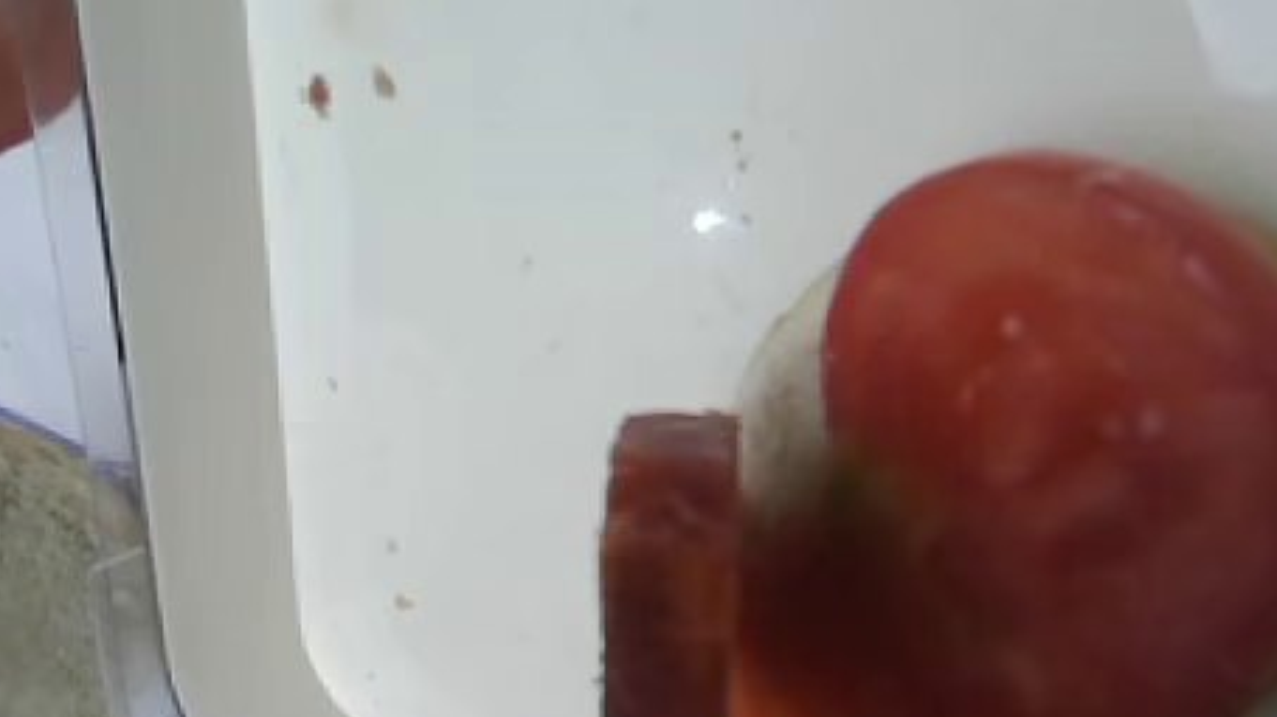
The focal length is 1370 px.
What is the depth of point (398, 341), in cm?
22.1
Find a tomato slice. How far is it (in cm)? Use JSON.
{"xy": [1061, 549], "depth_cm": 13.4}
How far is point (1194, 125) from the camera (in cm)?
13.5
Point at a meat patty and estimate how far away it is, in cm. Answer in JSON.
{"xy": [673, 622], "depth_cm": 11.2}
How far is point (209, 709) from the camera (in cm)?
25.8
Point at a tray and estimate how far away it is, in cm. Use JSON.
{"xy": [572, 229], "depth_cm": 19.0}
